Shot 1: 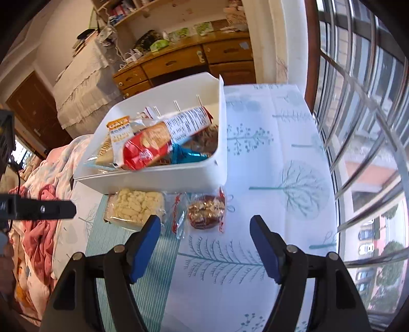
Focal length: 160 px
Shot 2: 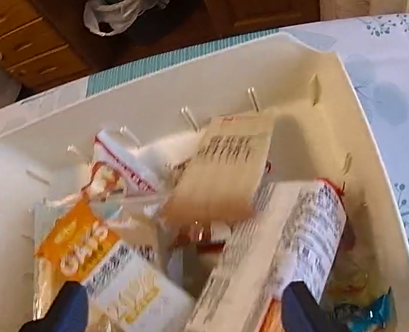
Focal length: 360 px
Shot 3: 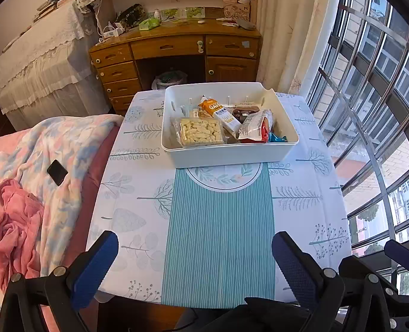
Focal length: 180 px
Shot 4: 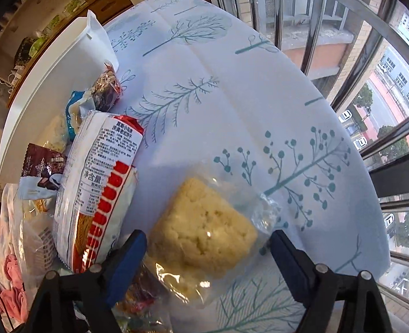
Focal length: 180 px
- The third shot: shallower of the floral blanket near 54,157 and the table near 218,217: the table
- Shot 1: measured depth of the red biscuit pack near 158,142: 19.1 cm
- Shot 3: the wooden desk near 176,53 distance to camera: 103.9 cm
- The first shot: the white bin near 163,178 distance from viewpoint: 19.9 cm
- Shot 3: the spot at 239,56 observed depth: 102.6 cm
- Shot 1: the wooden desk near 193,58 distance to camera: 80.0 cm
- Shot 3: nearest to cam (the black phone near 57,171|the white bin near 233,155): the white bin
